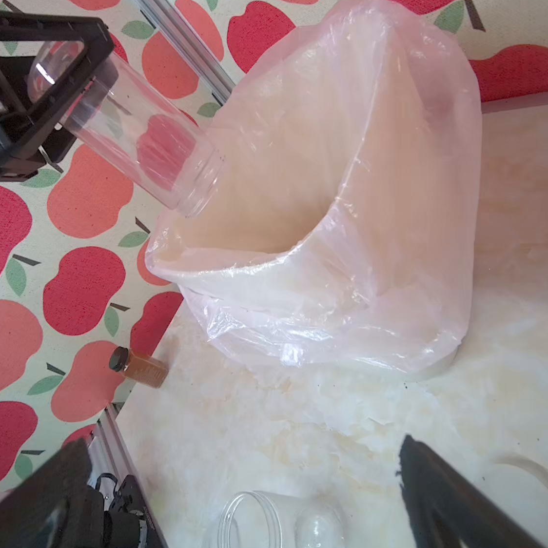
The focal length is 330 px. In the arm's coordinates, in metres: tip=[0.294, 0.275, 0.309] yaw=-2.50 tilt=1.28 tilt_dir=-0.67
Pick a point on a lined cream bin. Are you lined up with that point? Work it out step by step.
Lined cream bin: at (328, 306)
Going straight down, the gripper lands at: (486, 544)
Gap right in the image ~ 0.004 m
Gap up in the image ~ 0.091 m
Image right, in the arm's axes = (cos(yaw), sin(yaw)) = (cos(-2.50), sin(-2.50)) = (-0.801, -0.598)
Image up, in the arm's axes = (-sin(yaw), cos(yaw)) = (0.598, -0.801)
Move = gap right * image right + gap up * image up = 0.004 * (-0.801, -0.598) + 0.091 * (0.598, -0.801) = (0.051, -0.075) m
Goal = tip + move = (0.294, 0.275) + (0.051, -0.075) = (0.345, 0.200) m
Distance to move = sqrt(0.051**2 + (-0.075)**2) = 0.091 m
Lined up (within 0.02 m)? 0.091 >= 0.02, so no
